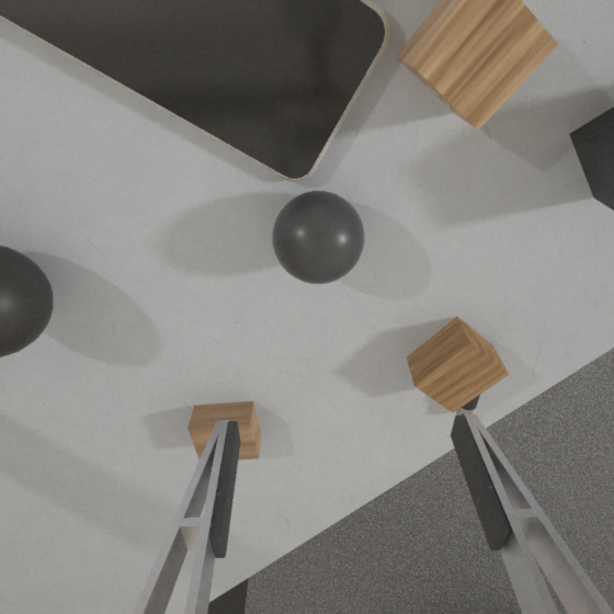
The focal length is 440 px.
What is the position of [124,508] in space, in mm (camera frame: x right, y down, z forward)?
(-148, 163, 361)

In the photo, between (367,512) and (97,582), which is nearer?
(97,582)

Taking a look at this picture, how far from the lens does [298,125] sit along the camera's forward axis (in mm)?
192

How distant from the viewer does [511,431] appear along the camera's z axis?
133.8cm

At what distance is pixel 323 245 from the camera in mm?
186

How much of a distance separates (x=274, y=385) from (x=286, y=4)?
0.666 feet

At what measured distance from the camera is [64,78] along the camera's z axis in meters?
0.191

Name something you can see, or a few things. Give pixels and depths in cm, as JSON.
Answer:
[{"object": "block", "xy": [476, 54], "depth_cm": 15.4}, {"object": "ball", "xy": [318, 237], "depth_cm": 18.6}]

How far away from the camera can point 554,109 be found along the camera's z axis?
0.641 ft

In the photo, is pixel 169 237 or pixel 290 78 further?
pixel 169 237

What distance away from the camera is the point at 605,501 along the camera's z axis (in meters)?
1.523

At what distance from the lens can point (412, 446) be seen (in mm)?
317

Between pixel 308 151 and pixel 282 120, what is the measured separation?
0.017 metres

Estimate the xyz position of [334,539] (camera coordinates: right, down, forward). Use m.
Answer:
(0.105, 0.874, 1.668)

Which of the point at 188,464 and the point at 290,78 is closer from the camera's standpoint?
the point at 290,78

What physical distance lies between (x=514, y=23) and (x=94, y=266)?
218 millimetres

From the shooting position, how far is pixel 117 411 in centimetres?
30.1

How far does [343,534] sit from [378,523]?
14.3 cm
